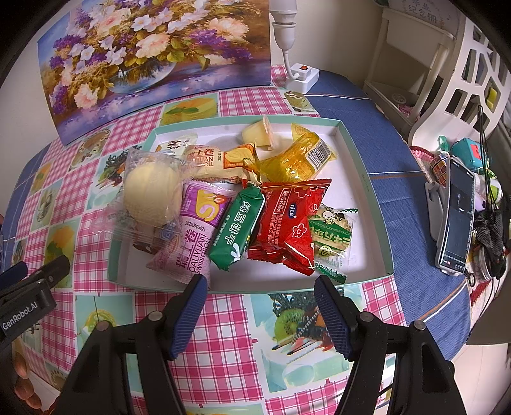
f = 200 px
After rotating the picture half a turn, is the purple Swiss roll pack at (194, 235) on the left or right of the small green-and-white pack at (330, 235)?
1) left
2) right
2)
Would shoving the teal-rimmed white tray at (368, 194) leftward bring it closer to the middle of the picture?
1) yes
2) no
1)
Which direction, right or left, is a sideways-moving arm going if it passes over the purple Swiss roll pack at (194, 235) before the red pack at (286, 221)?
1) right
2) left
1)
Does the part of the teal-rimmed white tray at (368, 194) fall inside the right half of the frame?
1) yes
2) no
1)
